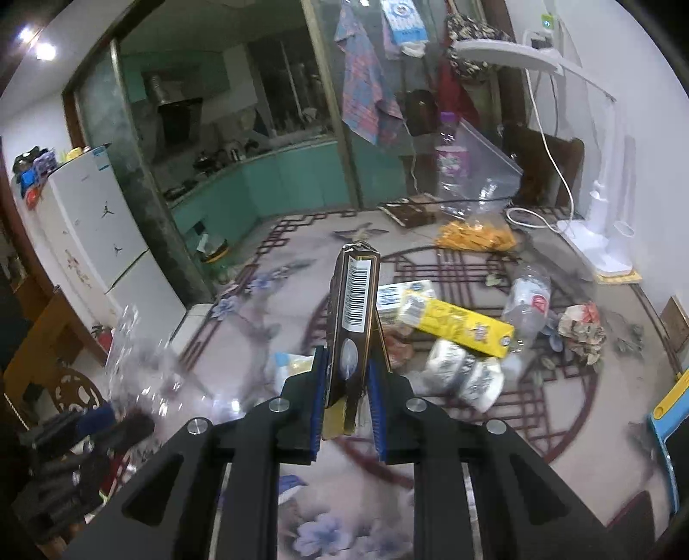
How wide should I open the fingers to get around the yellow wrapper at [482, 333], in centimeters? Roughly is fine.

4

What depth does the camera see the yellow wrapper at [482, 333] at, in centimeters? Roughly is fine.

25

